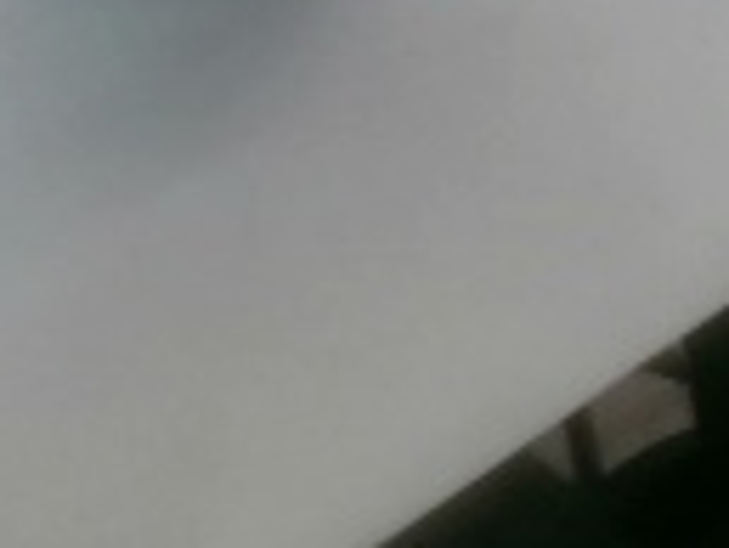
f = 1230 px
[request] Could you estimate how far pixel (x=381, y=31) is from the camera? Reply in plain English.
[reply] It's 378 millimeters away.
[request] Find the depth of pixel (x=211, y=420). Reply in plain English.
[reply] It's roughly 383 millimeters from the lens.
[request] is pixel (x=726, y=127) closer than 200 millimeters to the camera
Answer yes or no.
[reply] no
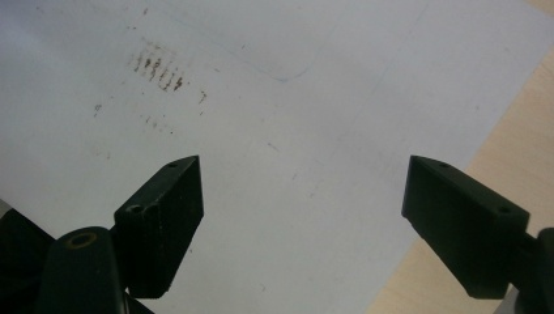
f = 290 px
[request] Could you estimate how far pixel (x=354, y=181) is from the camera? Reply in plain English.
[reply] It's 304 millimeters away.
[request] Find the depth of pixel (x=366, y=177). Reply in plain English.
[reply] It's roughly 302 millimeters from the lens.
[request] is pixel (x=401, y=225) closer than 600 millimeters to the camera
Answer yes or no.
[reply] yes
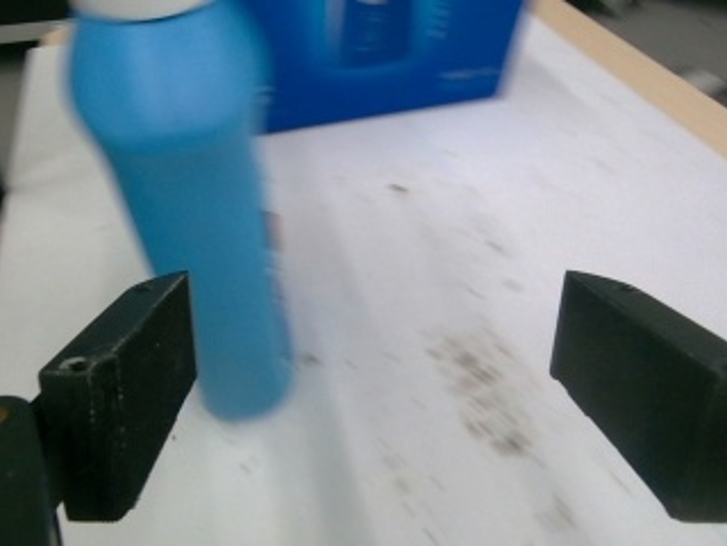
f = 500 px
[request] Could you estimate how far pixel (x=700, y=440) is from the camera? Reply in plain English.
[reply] It's 72 millimeters away.
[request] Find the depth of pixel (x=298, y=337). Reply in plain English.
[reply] It's roughly 260 millimeters from the lens.
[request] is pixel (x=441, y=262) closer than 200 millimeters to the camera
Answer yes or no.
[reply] no
